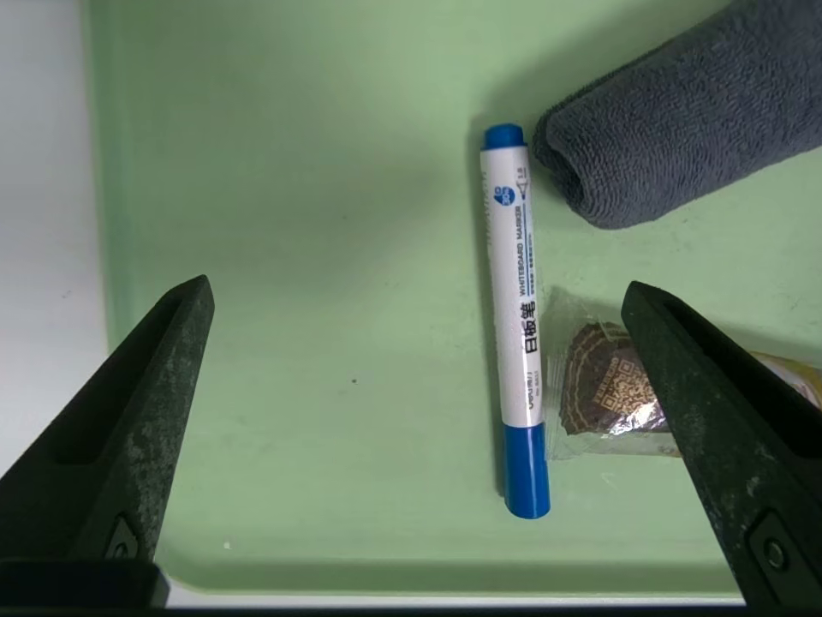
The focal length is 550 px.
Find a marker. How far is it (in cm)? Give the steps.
Position in the image: (516, 325)
Opposite edges: (502, 125), (530, 519)
Size in pixels = sqrt((530 - 502)^2 + (519 - 125)^2) = 395 px
Real size: about 14.5 cm
Depth = focal length * real size / size in pixels = 550 * 14.5 / 395 = 20.2 cm
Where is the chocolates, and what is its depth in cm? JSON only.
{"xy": [600, 390], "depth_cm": 18.8}
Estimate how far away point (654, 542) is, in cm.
23.2
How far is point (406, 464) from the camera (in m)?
0.223
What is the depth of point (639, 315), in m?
0.116
